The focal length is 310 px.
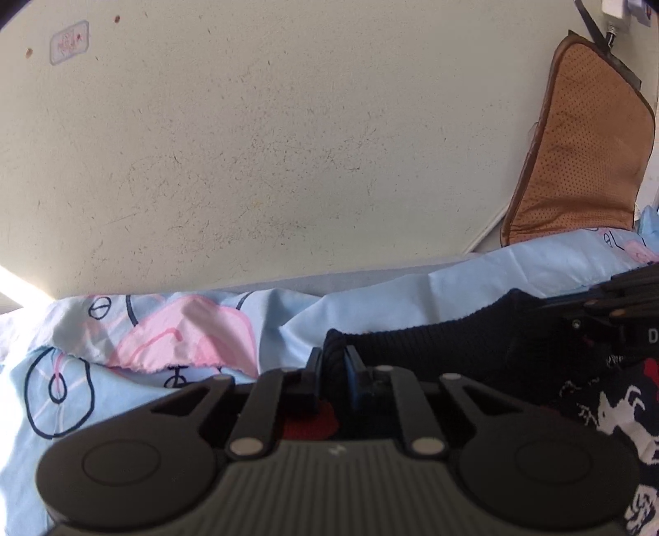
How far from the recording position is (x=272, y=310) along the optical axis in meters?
0.195

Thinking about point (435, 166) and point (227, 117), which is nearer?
point (227, 117)

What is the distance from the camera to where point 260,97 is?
0.160 metres

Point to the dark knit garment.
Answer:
(445,342)

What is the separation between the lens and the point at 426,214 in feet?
0.817

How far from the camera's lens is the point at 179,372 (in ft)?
0.510

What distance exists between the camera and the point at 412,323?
0.193 m

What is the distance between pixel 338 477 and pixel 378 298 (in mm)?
159

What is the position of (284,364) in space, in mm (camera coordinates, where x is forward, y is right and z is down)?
(168, -29, 45)

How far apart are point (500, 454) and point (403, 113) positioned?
20.9 centimetres

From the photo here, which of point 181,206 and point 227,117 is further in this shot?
point 181,206

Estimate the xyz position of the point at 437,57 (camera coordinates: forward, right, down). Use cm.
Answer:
(16.3, 7.1, -16.0)

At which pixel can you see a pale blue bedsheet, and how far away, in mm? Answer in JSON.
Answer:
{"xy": [123, 372], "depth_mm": 154}

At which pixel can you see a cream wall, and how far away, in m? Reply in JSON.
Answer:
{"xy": [288, 144], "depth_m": 0.185}

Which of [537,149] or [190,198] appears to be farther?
[537,149]

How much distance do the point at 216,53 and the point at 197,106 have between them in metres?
0.036

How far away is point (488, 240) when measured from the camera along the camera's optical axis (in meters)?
0.283

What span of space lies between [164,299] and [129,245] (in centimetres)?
5.1

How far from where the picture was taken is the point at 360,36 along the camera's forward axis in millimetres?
146

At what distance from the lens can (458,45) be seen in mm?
158
